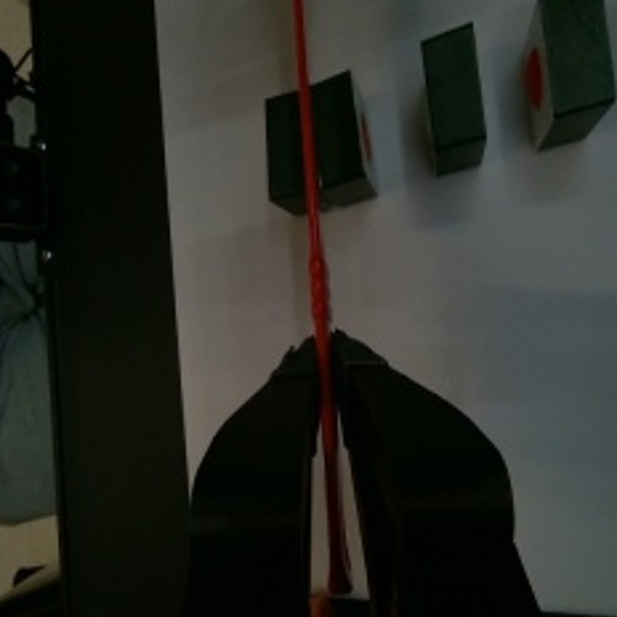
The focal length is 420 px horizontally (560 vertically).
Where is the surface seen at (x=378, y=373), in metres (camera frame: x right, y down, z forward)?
(0.018, 0.013, 0.108)

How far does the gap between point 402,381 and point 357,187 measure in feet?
0.339

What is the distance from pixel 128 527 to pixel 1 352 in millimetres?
536

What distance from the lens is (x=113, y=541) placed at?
27.0 cm

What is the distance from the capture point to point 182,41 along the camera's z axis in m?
0.255

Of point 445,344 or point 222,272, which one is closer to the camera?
point 445,344

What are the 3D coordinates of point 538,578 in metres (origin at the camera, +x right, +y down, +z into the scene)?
(0.104, 0.092, 0.187)

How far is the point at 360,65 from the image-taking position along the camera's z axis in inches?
8.57

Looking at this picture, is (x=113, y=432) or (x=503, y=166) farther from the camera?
(x=113, y=432)

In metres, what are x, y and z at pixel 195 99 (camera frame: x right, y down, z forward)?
(-0.069, -0.095, 0.251)

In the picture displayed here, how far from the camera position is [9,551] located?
124.5 cm

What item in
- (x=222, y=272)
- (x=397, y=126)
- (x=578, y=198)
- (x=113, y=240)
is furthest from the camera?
(x=113, y=240)

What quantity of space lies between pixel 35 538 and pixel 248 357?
1331mm

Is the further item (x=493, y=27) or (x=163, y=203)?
(x=163, y=203)

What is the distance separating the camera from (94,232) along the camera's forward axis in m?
0.278

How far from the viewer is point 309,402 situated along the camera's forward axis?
0.313 feet

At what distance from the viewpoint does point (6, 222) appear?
0.271 metres

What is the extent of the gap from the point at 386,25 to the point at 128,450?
242 millimetres

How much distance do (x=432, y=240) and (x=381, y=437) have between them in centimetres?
13.8

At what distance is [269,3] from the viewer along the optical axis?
0.773ft

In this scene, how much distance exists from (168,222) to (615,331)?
23.8 cm

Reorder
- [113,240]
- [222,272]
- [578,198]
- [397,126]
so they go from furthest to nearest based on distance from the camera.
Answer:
[113,240]
[222,272]
[397,126]
[578,198]

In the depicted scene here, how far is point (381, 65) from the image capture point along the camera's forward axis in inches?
8.43
